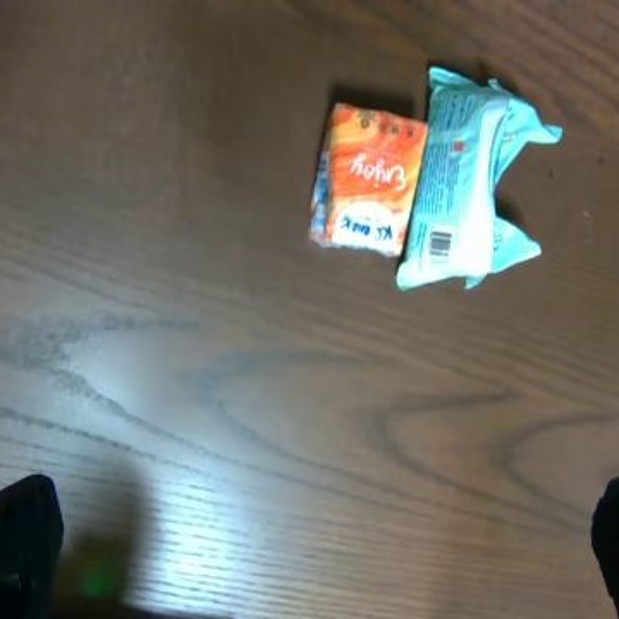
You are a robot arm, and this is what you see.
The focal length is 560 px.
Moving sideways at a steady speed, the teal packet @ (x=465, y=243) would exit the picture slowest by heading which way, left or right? left
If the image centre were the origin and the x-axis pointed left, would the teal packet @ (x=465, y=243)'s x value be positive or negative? negative
